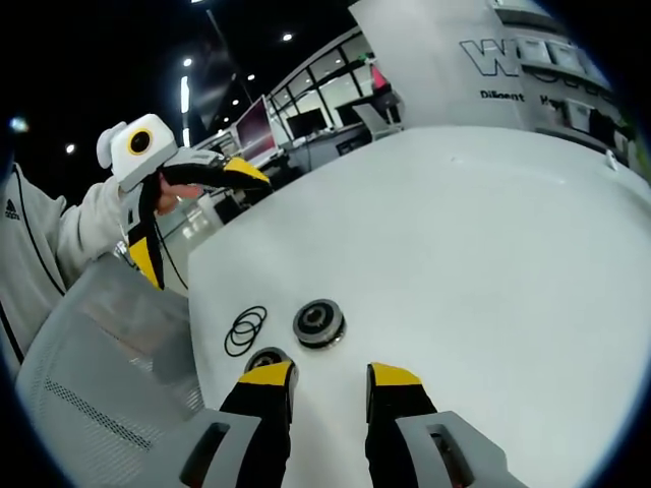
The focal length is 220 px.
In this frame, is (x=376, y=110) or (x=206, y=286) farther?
(x=376, y=110)

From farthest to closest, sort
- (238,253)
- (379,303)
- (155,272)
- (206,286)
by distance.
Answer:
(238,253)
(206,286)
(379,303)
(155,272)

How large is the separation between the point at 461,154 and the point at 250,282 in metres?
0.535

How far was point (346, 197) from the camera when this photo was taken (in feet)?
1.312

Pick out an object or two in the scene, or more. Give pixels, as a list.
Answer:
- small black logo [10,211]

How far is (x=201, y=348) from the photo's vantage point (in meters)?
0.210

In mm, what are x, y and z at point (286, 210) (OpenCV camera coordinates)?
(-94, -107, 469)

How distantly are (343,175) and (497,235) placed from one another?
437mm

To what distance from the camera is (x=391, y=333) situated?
15.3cm

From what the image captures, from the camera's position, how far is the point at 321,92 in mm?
3079

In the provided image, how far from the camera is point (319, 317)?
0.545ft

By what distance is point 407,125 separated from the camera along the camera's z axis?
194.9 centimetres

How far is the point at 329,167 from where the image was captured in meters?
0.694

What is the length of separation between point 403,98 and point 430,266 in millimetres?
2393

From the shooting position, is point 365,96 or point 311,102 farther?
point 311,102

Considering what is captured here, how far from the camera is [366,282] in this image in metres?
0.206

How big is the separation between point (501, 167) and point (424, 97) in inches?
77.63

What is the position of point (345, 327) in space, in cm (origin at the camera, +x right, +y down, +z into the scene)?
(1.4, 5.7, 17.0)
